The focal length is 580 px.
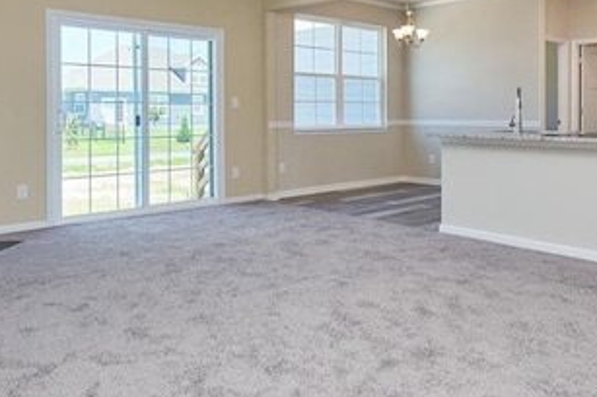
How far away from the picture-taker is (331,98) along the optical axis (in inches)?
315

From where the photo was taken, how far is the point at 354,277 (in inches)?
151

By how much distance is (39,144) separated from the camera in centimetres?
565

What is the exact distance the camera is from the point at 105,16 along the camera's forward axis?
5.82 metres

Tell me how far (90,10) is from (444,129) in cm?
498

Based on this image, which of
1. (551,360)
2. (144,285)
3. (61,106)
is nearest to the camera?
(551,360)

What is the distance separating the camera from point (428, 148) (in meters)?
8.56

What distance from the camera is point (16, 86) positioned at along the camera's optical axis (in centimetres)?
547

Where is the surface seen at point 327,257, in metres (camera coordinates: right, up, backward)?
(0.23, -0.41, -4.35)

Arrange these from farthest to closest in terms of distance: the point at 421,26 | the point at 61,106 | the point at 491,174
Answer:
1. the point at 421,26
2. the point at 61,106
3. the point at 491,174

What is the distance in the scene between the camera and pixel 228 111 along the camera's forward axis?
22.5 feet

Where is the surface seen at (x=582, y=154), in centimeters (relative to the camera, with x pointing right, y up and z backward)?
(208, 32, -405)

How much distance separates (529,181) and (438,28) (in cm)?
441

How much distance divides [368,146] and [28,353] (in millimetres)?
6161

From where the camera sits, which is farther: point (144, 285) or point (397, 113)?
point (397, 113)

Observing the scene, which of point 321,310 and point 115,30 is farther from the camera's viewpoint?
point 115,30

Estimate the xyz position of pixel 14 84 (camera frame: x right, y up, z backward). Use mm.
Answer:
(-2535, 1057, -5460)

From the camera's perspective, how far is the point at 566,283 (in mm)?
3575

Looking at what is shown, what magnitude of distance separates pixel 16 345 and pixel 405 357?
5.86 ft

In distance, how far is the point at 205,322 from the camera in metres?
3.17

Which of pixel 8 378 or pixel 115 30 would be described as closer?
pixel 8 378

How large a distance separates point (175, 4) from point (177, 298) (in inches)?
152

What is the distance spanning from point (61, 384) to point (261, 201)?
4627 millimetres
